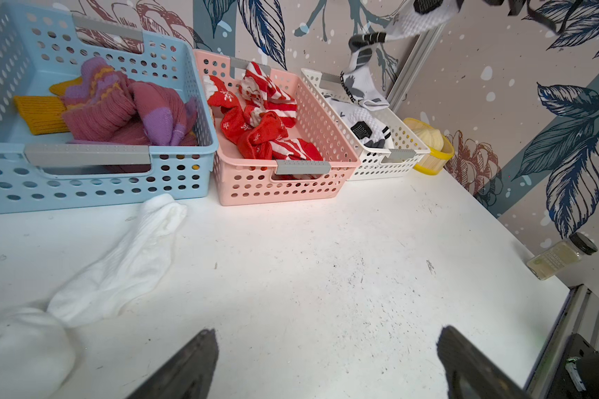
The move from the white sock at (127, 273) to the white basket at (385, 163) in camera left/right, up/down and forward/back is 303 millimetres to the right, 138 millimetres up and 266 millimetres forward.
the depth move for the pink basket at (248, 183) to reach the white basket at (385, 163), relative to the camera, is farther
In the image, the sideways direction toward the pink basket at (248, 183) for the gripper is left.
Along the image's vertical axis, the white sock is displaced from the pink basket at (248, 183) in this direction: down.
